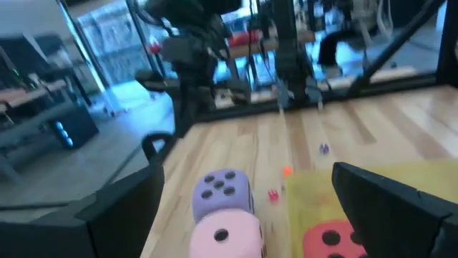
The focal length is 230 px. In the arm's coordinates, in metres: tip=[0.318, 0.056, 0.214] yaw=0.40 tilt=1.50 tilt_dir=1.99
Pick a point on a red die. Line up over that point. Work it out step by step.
Red die: at (330, 240)
Going straight down, the gripper lands: below the picture
Gap right in the picture ≈ 0.053 m
Gap up in the picture ≈ 0.070 m
Picture right, in the arm's axes = (cos(yaw), sin(yaw)) = (cos(0.40), sin(0.40)) = (0.921, 0.389)
Picture up, in the arm's axes = (-sin(yaw), cos(yaw)) = (-0.389, 0.921)
Move = gap right × picture right + gap up × picture up = 0.053 × (0.921, 0.389) + 0.070 × (-0.389, 0.921) = (0.022, 0.085) m
Goal = tip + move = (0.318, 0.056) + (0.022, 0.085) = (0.340, 0.141) m
Length of the move = √(0.022² + 0.085²) = 0.088 m
Lined up before moving (within 0.02 m)? 0.088 ≥ 0.02, so no
